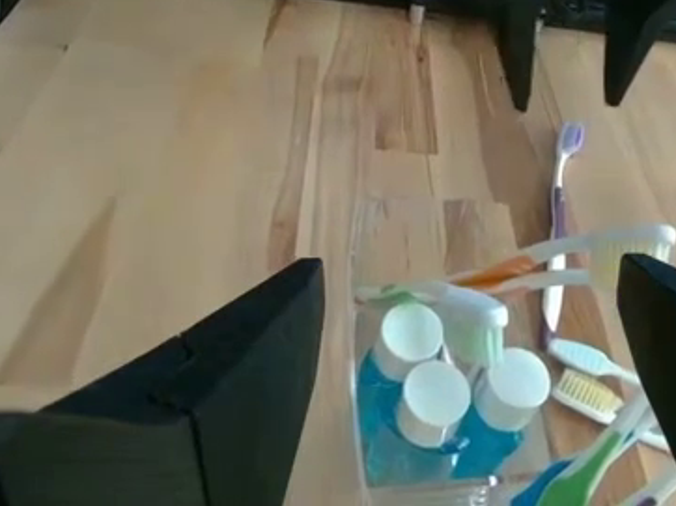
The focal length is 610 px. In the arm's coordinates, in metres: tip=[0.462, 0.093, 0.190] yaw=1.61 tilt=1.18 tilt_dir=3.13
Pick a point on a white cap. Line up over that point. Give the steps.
White cap: at (436, 396)
Where the gripper would land: below the picture
Offset right in the picture ≈ 0.005 m
Offset up in the picture ≈ 0.027 m
Picture right, in the arm's axes = (cos(yaw), sin(yaw)) = (cos(1.61), sin(1.61)) = (-0.039, 0.999)
Picture up, in the arm's axes = (-sin(yaw), cos(yaw)) = (-0.999, -0.039)
Move = offset right × picture right + offset up × picture up = 0.005 × (-0.039, 0.999) + 0.027 × (-0.999, -0.039) = (-0.027, 0.004) m
Goal = tip + move = (0.462, 0.093) + (-0.027, 0.004) = (0.435, 0.097) m
Length of the move = √((-0.027)² + 0.004²) = 0.027 m
Lined up already (within 0.02 m)? 0.027 ≥ 0.02, so no
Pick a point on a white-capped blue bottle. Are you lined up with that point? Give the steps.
White-capped blue bottle: at (514, 385)
Where the gripper would land: below the picture
Offset right in the picture ≈ 0.032 m
Offset up in the picture ≈ 0.033 m
Picture right, in the arm's axes = (cos(yaw), sin(yaw)) = (cos(1.61), sin(1.61)) = (-0.039, 0.999)
Picture up, in the arm's axes = (-sin(yaw), cos(yaw)) = (-0.999, -0.039)
Move = offset right × picture right + offset up × picture up = 0.032 × (-0.039, 0.999) + 0.033 × (-0.999, -0.039) = (-0.034, 0.031) m
Goal = tip + move = (0.462, 0.093) + (-0.034, 0.031) = (0.428, 0.124) m
Length of the move = √((-0.034)² + 0.031²) = 0.046 m
Lined up (within 0.02 m)? 0.046 ≥ 0.02, so no
